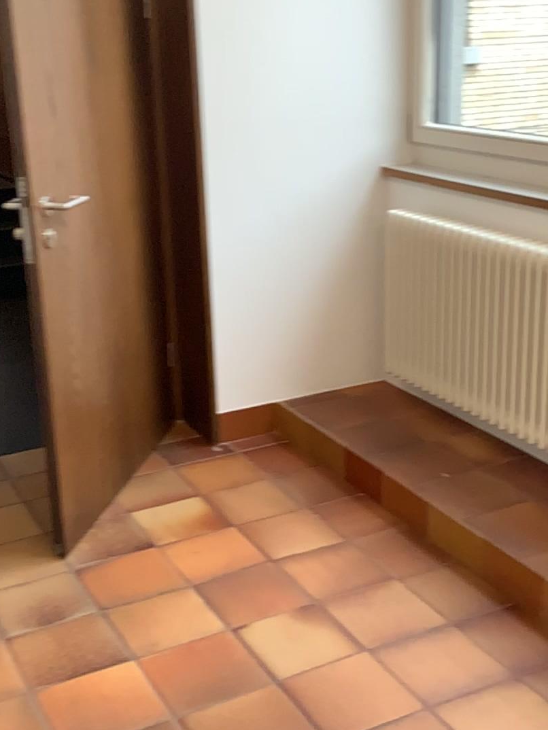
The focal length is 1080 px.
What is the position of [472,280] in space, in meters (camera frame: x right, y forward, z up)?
(0.62, 3.35, 0.27)

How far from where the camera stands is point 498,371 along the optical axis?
331cm

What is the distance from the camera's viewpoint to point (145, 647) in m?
2.67

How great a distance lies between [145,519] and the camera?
333 centimetres

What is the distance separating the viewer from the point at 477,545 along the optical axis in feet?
9.54

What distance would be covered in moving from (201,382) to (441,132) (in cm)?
121

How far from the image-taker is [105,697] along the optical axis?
2.47 m

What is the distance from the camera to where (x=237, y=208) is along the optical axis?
145 inches

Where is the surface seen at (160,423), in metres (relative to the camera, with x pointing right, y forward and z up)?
(-0.41, 3.95, -0.21)

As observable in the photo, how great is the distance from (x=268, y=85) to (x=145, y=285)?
0.82 meters

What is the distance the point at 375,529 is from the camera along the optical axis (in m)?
3.25

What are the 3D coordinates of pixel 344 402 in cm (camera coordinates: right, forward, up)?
(26, 393, -14)

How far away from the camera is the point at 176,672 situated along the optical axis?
2561mm

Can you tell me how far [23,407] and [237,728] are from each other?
2.04 meters

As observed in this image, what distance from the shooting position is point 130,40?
3.67 m
